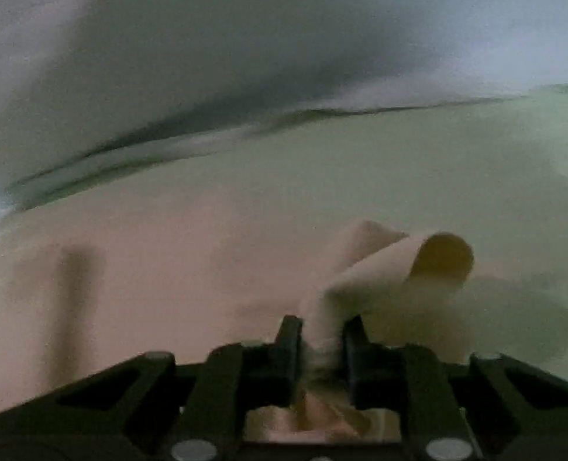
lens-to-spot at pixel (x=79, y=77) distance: 37.6cm
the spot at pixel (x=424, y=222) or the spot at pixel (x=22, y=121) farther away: the spot at pixel (x=22, y=121)
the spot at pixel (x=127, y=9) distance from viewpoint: 33.3cm
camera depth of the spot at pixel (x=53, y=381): 26.0cm
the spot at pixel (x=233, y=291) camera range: 26.8cm
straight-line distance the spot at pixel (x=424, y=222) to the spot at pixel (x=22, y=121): 41.9cm
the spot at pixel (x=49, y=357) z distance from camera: 27.9cm
